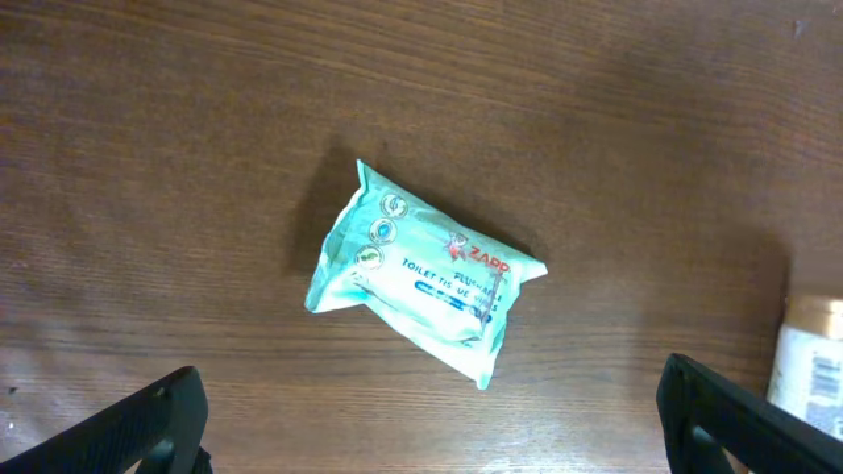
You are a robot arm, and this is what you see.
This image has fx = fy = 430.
Does forward motion of 10 centimetres put the gripper's fingertips on the near side of the point level with the packet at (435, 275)? (yes/no)
Yes.
what move in the camera's directions, left/right, up/down and forward/back, gets the gold cap at (814, 311) to where the packet at (435, 275) is?
28.7 centimetres to the left; 3.5 centimetres up; 9.5 centimetres back.
